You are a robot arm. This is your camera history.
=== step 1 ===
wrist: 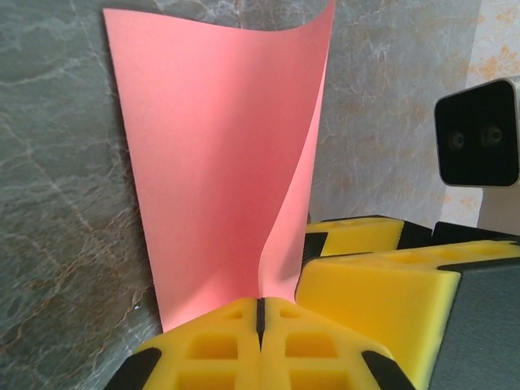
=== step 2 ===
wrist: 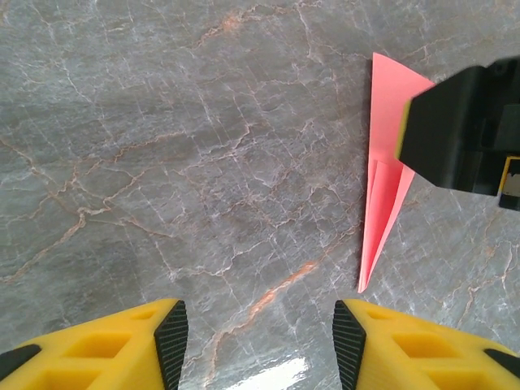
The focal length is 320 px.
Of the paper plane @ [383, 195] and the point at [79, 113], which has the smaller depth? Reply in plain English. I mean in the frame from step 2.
The point at [79, 113], by the look of it.
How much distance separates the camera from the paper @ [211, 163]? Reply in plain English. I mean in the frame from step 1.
Looks like 9.9 cm.
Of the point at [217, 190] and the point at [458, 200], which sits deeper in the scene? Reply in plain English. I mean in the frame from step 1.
The point at [458, 200] lies farther out.
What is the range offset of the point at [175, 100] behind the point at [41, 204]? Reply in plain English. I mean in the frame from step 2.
3.7 cm farther.
